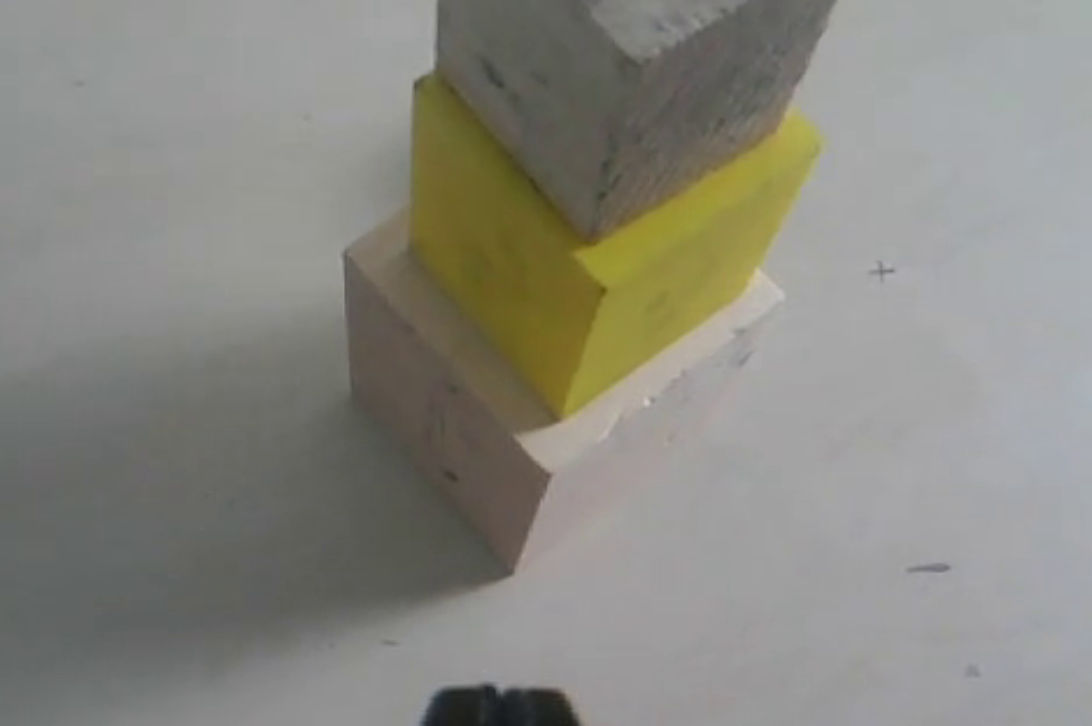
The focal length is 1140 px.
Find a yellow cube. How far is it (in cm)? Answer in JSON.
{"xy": [578, 310], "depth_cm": 22.5}
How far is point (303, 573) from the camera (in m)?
0.327
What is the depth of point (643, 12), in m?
0.173
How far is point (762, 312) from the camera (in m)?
0.281
